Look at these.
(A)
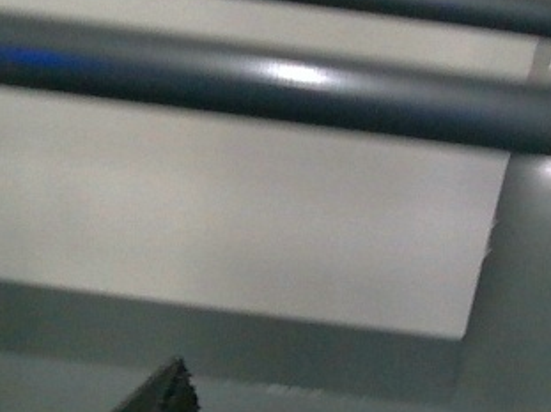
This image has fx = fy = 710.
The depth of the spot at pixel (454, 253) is 79.7 cm.
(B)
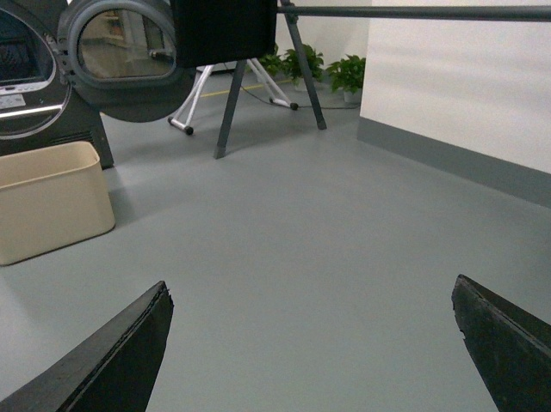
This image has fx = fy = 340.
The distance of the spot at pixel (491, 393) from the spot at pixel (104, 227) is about 116.8 cm.
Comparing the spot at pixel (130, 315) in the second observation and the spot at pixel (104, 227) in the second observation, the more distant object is the spot at pixel (104, 227) in the second observation.
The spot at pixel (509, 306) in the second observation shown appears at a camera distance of 8.1 cm.
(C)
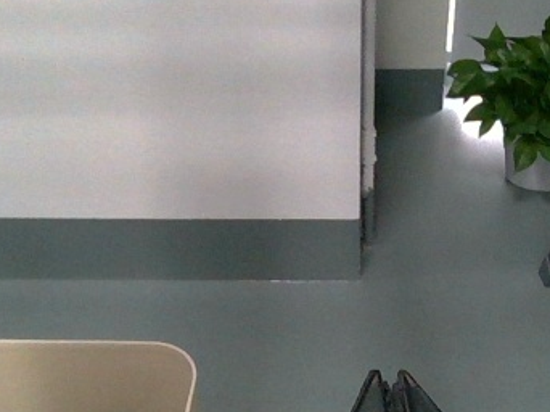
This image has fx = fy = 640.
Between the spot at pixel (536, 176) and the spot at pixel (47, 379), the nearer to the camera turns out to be the spot at pixel (47, 379).
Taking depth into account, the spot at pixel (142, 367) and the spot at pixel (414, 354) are 46.1 cm apart.
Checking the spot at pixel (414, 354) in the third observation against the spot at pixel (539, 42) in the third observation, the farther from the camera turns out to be the spot at pixel (539, 42) in the third observation.
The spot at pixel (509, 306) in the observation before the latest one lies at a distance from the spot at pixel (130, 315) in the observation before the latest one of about 9.1 cm.
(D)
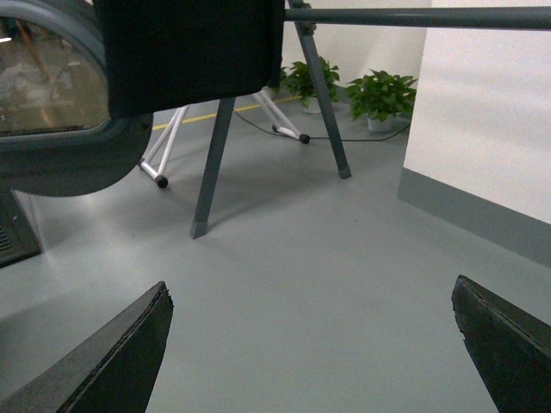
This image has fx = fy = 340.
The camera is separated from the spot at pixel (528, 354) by 7.2 cm.
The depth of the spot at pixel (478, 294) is 8.9 cm.
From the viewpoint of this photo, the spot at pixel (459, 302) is 9.5 cm away.
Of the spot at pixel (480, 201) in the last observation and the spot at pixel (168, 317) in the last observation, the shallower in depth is the spot at pixel (168, 317) in the last observation.
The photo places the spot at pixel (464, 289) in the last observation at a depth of 9.4 cm.
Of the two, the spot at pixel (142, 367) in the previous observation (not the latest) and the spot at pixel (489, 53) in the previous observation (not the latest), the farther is the spot at pixel (489, 53) in the previous observation (not the latest).
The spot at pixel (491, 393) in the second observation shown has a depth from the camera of 8.5 cm.
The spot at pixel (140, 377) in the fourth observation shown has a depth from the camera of 8.2 cm.
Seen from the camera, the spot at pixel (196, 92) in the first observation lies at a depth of 21.5 cm.
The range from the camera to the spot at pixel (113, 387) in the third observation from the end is 7.1 cm.
